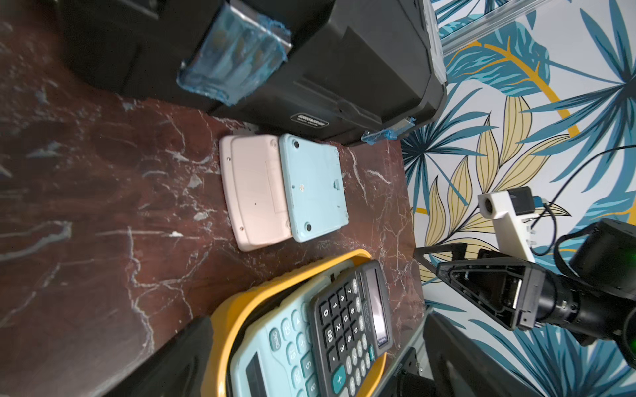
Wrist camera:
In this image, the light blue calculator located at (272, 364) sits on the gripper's left.
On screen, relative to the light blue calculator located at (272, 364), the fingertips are higher.
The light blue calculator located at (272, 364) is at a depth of 186 millimetres.
